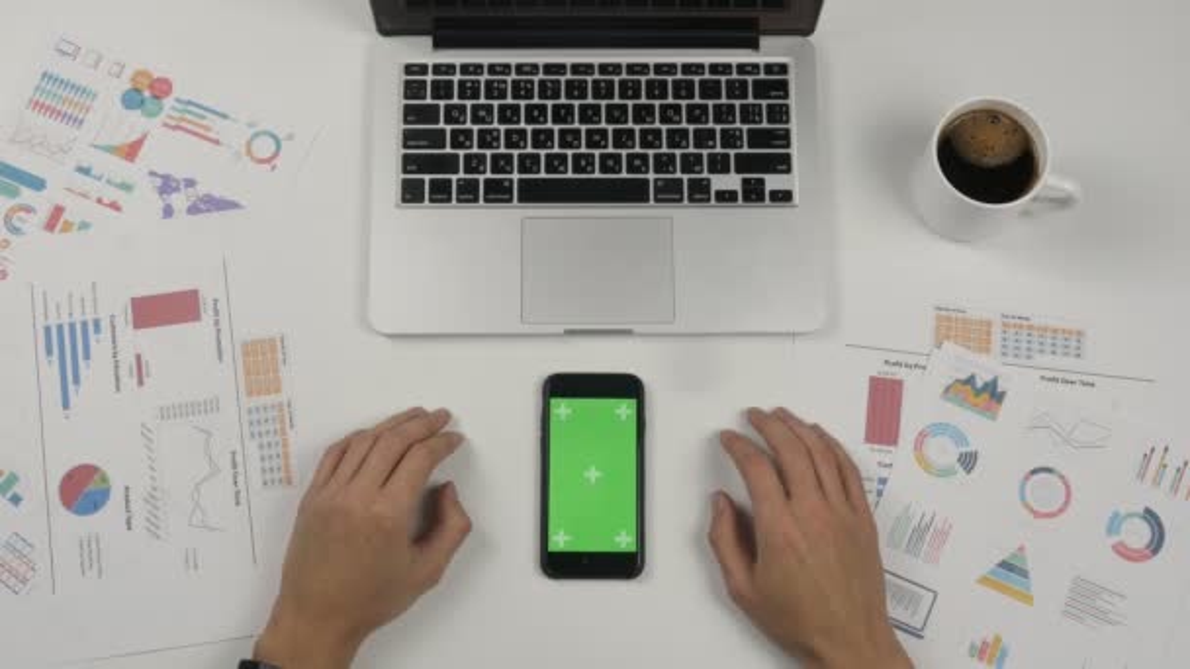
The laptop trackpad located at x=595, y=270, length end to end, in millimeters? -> It comes to about 104 mm.
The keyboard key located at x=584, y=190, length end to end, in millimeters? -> It comes to about 91 mm.
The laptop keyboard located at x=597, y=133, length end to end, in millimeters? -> It comes to about 273 mm.
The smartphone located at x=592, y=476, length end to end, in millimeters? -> It comes to about 138 mm.
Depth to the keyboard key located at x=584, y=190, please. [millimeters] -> Looks like 792 mm.
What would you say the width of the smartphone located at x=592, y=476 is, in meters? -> Looks like 0.068 m.
